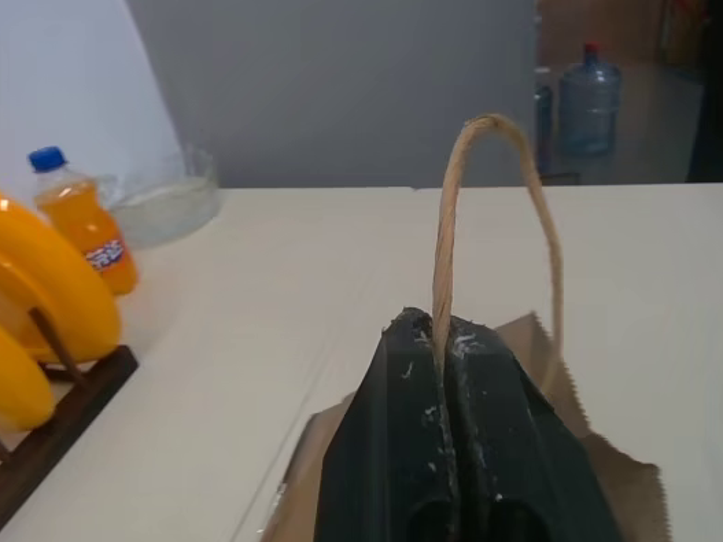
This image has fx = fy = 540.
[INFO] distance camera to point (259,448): 36.1 cm
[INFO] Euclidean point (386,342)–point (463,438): 2.1 cm
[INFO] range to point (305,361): 42.7 cm
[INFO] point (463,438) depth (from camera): 6.4 cm
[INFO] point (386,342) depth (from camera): 8.0 cm
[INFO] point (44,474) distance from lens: 37.1 cm
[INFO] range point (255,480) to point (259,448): 2.6 cm
